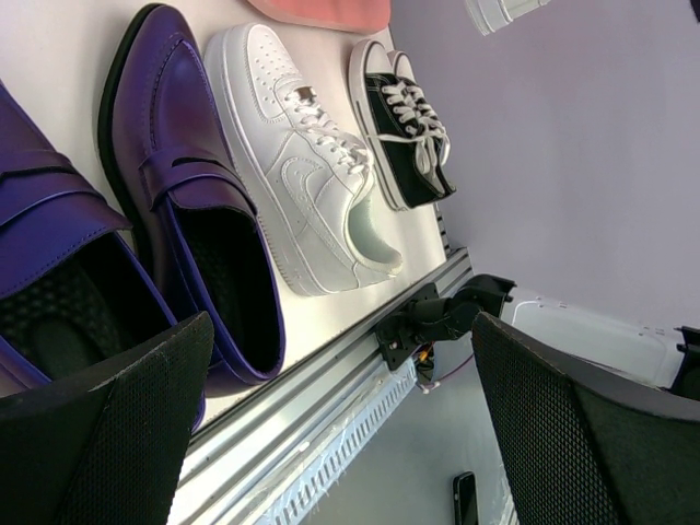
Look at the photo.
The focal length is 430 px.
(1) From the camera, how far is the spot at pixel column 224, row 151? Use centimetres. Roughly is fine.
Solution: Somewhere near 33 centimetres.
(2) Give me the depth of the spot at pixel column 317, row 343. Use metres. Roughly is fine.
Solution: I'd estimate 0.48 metres.
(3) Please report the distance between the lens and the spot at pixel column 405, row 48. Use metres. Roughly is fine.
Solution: Somewhere near 0.86 metres.
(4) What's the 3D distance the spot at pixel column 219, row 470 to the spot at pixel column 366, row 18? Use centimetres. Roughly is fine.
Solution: Straight line: 62 centimetres.
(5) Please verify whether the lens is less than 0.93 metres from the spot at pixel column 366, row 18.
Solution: Yep
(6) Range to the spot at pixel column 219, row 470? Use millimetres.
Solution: Its depth is about 355 millimetres.
